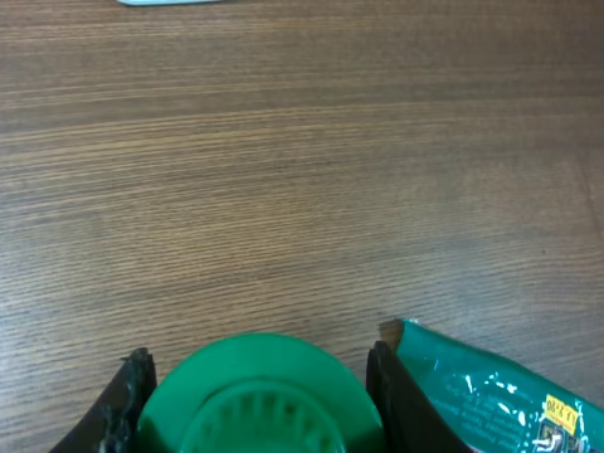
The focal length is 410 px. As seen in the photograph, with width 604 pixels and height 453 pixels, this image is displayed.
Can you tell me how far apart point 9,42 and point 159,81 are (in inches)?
3.38

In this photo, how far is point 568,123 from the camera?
30.3 cm

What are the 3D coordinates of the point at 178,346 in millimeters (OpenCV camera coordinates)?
(-63, 61, 202)

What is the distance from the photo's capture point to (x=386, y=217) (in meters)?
0.249

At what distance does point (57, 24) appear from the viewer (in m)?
0.229

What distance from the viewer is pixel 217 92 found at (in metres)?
0.243

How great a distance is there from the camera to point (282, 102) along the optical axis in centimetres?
25.2

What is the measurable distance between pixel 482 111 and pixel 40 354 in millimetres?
303

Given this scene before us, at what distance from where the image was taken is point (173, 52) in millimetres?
243

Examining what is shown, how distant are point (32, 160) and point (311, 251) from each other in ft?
0.520

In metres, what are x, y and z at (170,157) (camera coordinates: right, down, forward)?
(-0.074, -0.039, 0.226)

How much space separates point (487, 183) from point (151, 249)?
0.699 ft

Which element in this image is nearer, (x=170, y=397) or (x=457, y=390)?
(x=170, y=397)

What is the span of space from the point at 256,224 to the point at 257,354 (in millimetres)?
154

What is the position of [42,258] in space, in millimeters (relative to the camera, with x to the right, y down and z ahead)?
(-131, 16, 196)

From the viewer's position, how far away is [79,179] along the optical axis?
0.211 metres

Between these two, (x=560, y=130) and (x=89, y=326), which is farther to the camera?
(x=560, y=130)

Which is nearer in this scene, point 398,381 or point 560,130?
point 398,381

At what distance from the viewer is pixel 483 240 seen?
0.856 feet

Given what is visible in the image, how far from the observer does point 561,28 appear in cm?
32.8

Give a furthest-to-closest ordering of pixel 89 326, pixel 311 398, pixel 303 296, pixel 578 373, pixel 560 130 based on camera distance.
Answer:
pixel 560 130, pixel 578 373, pixel 303 296, pixel 89 326, pixel 311 398

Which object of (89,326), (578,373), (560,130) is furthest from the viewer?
(560,130)

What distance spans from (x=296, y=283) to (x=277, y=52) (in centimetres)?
14.8
